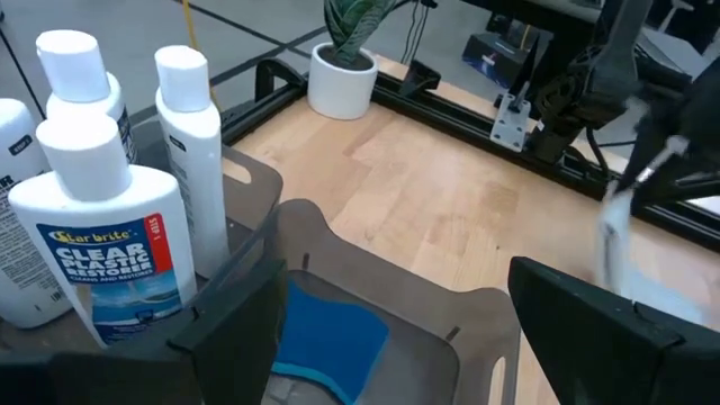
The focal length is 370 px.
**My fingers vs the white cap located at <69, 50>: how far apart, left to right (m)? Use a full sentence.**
The TCP must translate sideways to align with the white cap located at <69, 50>, by 0.160 m to the left.

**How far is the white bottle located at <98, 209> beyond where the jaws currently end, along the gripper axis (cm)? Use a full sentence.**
Projected onto the approach axis, the distance from the fingertips to the white bottle located at <98, 209> comes to 5.0 cm.

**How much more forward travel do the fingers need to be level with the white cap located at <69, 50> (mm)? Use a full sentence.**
For the fingertips to be even with the white cap located at <69, 50>, the arm must advance 102 mm.

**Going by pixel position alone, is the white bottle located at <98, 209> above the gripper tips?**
Yes.

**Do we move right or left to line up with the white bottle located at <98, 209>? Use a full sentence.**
For alignment with the white bottle located at <98, 209>, the direction of travel is left.

